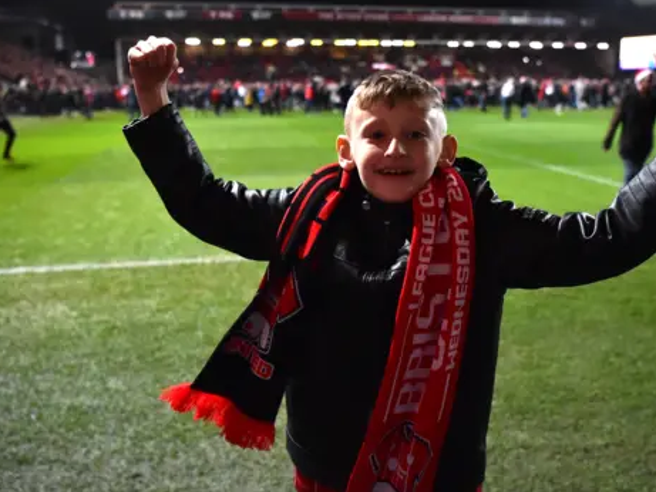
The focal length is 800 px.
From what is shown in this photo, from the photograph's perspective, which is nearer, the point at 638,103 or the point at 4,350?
the point at 4,350

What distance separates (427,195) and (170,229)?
8059 millimetres

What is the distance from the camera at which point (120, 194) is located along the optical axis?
1273 cm

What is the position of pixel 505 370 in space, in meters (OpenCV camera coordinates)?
(1.10, 0.77, 4.93)

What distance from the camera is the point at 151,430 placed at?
4.26 m

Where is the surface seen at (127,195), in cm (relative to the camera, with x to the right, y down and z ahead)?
(-308, -78, 1257)

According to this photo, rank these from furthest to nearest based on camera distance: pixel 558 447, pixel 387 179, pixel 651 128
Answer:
pixel 651 128 > pixel 558 447 > pixel 387 179

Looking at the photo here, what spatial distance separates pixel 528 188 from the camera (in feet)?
41.4

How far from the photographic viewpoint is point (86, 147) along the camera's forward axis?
847 inches

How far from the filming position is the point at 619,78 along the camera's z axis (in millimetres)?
63935

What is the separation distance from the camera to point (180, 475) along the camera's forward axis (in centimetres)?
379

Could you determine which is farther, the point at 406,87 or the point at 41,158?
the point at 41,158

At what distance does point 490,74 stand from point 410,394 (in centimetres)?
6813

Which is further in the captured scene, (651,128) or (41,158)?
(41,158)

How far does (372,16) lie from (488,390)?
67058mm

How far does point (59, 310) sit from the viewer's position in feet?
21.1

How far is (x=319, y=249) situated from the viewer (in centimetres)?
199

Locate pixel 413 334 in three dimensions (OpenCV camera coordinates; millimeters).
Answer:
(204, 211, 1910)

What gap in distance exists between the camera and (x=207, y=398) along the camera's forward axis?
2.13 meters

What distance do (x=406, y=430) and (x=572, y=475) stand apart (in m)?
2.04

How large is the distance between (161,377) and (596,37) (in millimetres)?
69876

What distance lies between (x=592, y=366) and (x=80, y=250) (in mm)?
5637

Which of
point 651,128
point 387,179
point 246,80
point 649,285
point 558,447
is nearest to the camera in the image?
point 387,179
